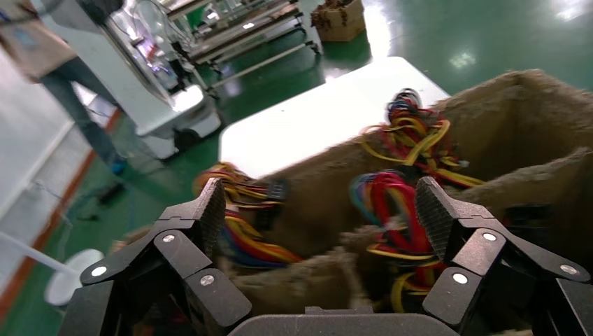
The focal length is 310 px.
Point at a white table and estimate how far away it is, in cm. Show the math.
Pixel: (315, 122)
Edge pixels: (220, 160), (421, 73)
Span in pixels = sqrt((421 - 220)**2 + (160 - 73)**2) = 219 px
Actual span ~ 59.0 cm
Distance = focal length * actual span / span in pixels = 310 * 59.0 / 219 = 83.5 cm
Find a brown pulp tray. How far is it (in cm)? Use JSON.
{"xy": [531, 105], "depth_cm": 25.0}
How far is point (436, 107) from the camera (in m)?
0.265
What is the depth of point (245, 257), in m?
0.222
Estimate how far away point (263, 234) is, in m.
0.275
